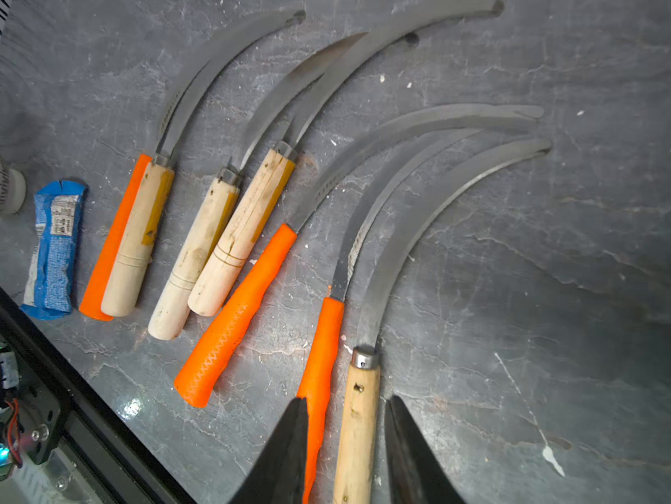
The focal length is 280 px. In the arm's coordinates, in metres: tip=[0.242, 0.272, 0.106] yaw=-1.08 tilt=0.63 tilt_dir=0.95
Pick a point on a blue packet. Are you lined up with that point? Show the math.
Blue packet: at (55, 248)
Going straight down, the gripper lands at: (393, 348)
Offset right in the image ≈ -0.329 m
Offset up in the image ≈ 0.067 m
Image right, in the arm's axes = (cos(yaw), sin(yaw)) = (cos(-1.08), sin(-1.08)) = (0.471, -0.882)
Image up, in the arm's axes = (-sin(yaw), cos(yaw)) = (0.882, 0.471)
Move = offset right · image right + offset up · image up = -0.329 · (0.471, -0.882) + 0.067 · (0.882, 0.471) = (-0.096, 0.322) m
Goal = tip + move = (0.242, 0.272) + (-0.096, 0.322) = (0.146, 0.594) m
Distance to move = √((-0.096)² + 0.322²) = 0.336 m
Lined up (within 0.02 m)? 0.336 ≥ 0.02, so no
